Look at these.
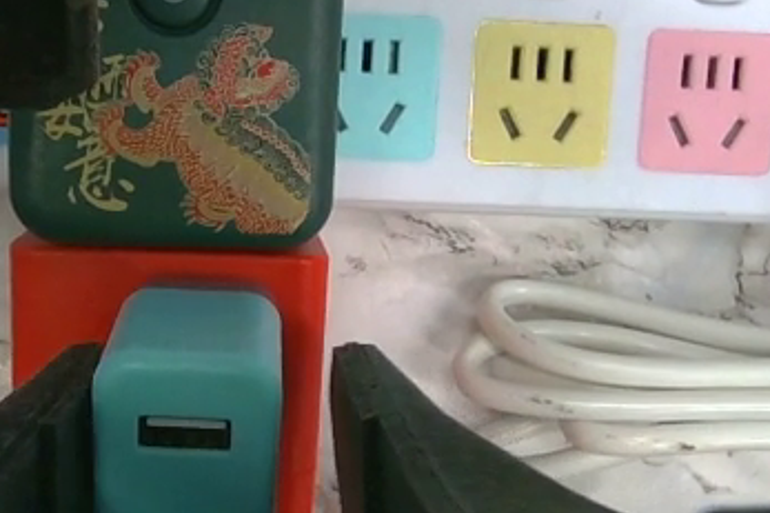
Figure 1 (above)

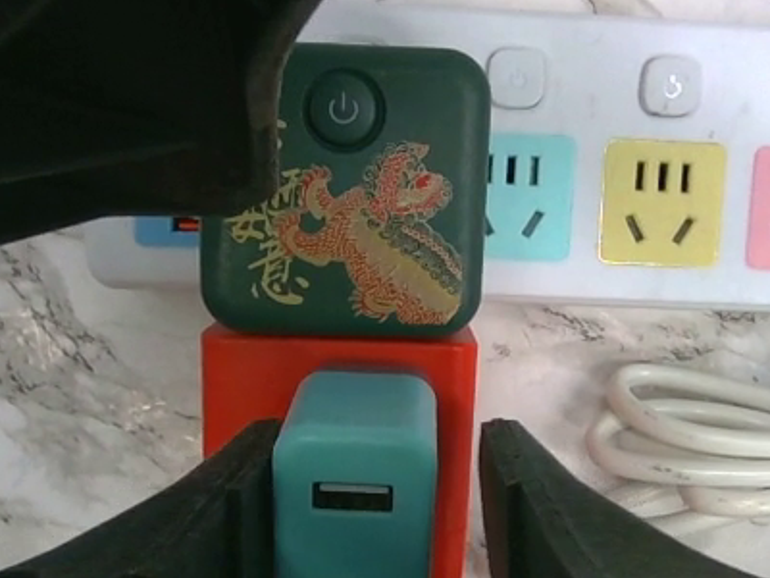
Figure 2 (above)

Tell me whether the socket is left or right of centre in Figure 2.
right
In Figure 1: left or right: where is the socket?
right
